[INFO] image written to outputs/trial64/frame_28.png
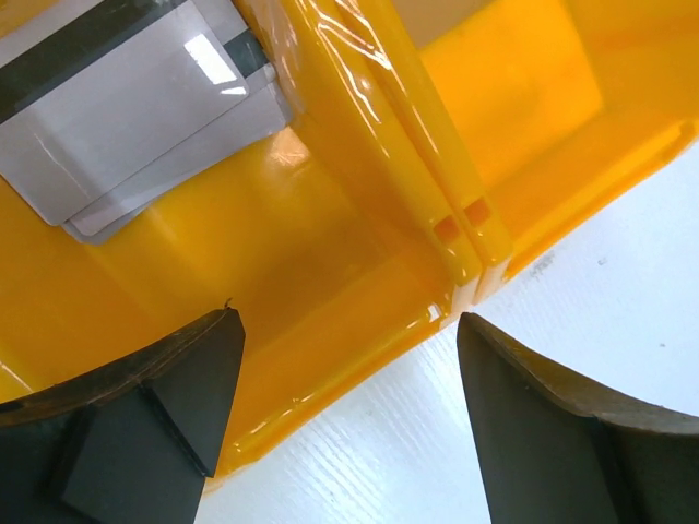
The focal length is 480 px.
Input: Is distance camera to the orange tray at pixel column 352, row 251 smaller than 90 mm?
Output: no
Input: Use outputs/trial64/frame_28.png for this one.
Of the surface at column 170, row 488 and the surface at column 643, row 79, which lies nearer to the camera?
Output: the surface at column 170, row 488
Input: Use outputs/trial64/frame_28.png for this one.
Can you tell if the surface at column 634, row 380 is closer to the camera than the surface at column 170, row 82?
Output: no
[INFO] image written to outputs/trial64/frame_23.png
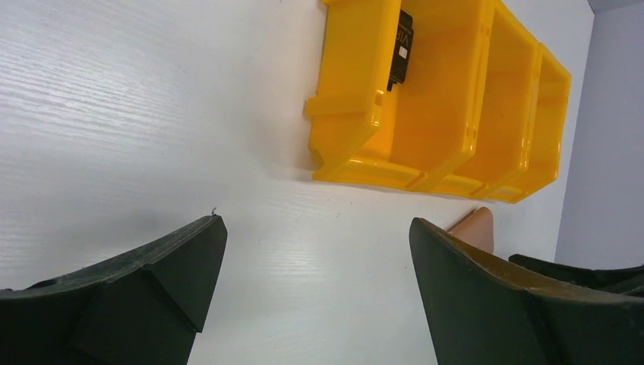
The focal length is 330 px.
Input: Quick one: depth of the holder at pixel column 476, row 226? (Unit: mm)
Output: 439 mm
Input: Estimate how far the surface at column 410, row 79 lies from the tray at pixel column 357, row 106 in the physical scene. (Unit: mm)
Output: 136 mm
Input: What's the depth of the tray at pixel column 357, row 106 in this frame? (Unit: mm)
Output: 213 mm
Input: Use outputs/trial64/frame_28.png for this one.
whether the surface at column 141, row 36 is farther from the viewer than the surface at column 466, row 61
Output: no
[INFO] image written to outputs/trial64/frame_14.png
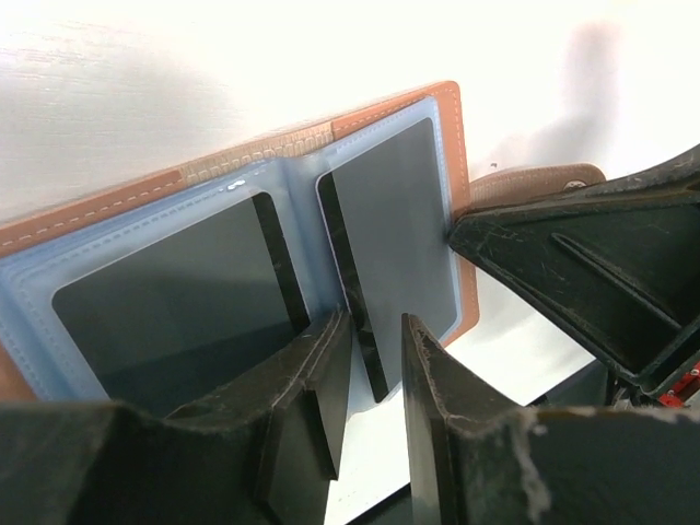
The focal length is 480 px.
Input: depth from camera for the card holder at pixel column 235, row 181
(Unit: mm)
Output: 124 mm
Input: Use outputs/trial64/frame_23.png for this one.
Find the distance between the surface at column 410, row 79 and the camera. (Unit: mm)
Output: 322 mm
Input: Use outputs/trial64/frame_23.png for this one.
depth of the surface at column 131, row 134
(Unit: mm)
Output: 188 mm
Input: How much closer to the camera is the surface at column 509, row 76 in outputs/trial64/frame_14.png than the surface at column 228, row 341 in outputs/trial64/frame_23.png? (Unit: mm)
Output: 54 mm
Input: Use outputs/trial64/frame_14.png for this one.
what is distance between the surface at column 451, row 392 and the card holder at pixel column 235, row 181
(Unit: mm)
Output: 77 mm
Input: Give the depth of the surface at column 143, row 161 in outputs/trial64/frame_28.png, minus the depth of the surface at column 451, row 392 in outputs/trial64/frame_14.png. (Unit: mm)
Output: 99 mm
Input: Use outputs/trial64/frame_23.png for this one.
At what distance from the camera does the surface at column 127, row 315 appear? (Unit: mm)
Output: 78 mm
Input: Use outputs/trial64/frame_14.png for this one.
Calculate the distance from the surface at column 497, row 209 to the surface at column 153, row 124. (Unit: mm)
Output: 111 mm
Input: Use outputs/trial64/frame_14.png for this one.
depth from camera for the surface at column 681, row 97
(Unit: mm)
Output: 305 mm
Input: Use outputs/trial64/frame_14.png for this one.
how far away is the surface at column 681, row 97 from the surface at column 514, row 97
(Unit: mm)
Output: 200 mm
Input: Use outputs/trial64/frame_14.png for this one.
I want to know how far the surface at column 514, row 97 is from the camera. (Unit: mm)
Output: 192 mm
